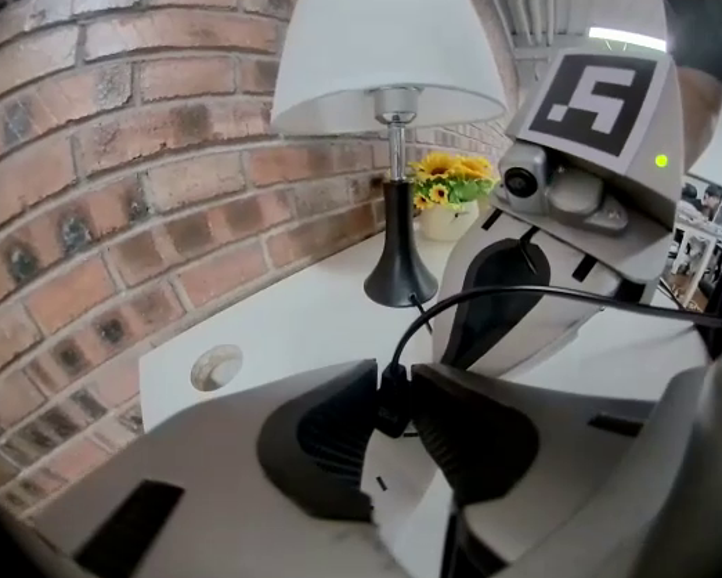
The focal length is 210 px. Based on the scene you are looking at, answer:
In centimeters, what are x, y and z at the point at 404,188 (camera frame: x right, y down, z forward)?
(4.3, -10.1, 19.1)

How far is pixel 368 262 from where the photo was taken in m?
0.331

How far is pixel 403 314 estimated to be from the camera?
223 millimetres

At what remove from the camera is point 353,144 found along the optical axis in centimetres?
31.5

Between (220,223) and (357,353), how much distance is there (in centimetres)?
21.5

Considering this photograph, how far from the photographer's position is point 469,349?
4.17 inches

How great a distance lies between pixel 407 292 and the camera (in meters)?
0.232

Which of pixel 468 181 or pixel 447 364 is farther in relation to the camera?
pixel 468 181

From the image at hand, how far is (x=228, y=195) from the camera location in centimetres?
21.7

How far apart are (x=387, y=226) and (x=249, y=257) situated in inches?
7.34

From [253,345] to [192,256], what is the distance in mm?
125

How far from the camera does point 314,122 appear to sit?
17.2cm

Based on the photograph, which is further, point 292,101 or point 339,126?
point 339,126

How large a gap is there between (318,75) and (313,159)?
0.715 feet

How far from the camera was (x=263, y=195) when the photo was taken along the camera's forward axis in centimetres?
24.8

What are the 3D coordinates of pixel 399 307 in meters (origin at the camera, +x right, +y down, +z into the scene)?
(0.042, 0.021, 0.232)

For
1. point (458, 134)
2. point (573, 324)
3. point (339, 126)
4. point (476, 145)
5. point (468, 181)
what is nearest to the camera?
point (573, 324)
